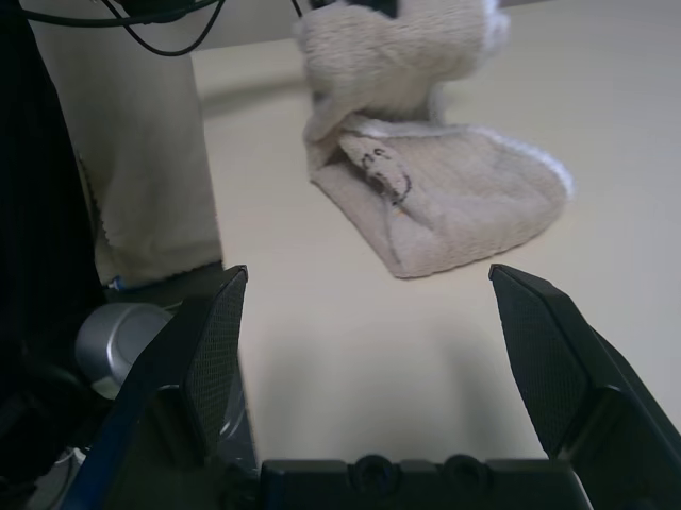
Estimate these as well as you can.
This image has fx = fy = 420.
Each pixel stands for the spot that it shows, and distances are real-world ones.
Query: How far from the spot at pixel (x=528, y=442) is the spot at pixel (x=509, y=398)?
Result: 1.9 centimetres.
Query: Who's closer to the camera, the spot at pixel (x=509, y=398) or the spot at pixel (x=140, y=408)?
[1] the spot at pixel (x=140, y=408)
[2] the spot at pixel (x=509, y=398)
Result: [1]
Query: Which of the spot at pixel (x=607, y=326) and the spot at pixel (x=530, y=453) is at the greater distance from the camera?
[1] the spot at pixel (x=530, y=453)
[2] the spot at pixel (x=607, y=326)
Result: [2]
